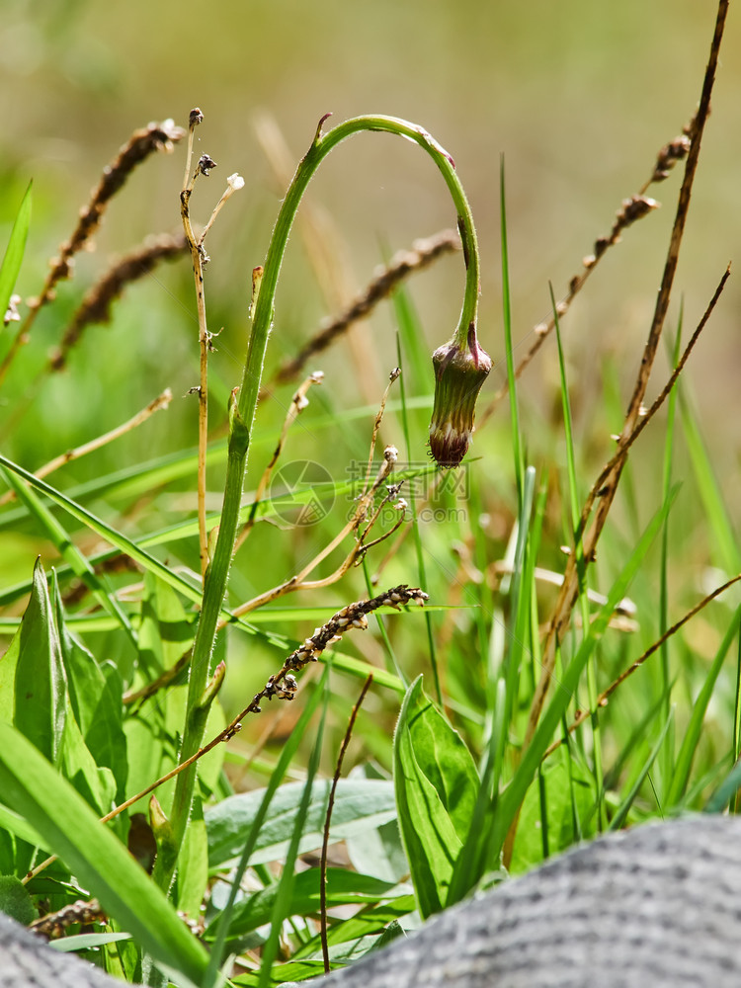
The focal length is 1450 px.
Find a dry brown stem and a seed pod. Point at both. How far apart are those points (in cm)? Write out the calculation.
Dry brown stem: at (280, 682), depth ≈ 20.2 cm
Seed pod: at (455, 397), depth ≈ 20.4 cm
Difference across the image ≈ 4.7 cm
Depth difference = 20.4 - 20.2 = 0.2 cm
Distance = √(difference across the image² + depth difference²) = √(4.7² + 0.2²) = 4.7 cm
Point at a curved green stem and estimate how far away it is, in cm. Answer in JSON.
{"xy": [249, 412], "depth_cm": 20.3}
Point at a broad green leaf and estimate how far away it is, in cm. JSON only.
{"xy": [569, 689], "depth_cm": 19.4}
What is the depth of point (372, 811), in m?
0.236
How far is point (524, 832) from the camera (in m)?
0.237
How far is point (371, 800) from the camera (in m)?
0.237
